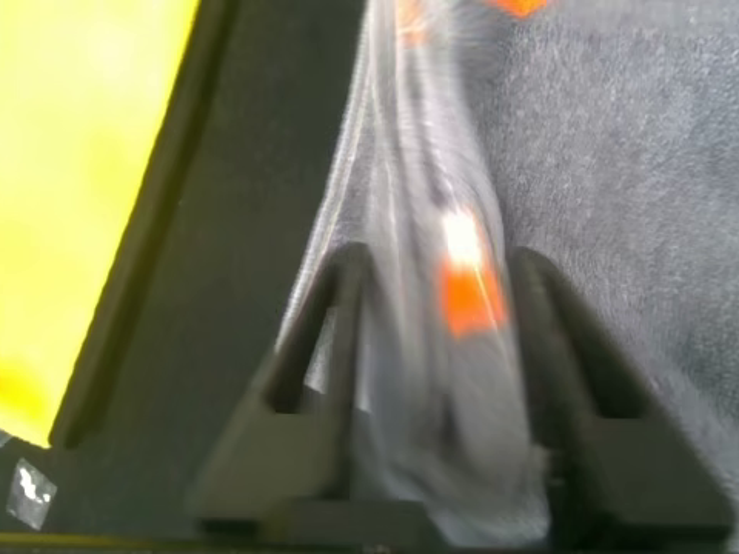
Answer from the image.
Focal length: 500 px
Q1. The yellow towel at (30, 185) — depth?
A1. 20.4 cm

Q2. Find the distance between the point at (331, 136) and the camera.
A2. 18.4 cm

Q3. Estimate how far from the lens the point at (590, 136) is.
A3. 19.6 cm

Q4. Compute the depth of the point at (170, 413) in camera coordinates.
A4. 20.4 cm

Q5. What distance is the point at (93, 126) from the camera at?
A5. 19.7 cm

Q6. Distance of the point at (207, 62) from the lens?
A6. 18.9 cm

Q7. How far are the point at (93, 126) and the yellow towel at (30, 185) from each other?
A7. 3.6 cm

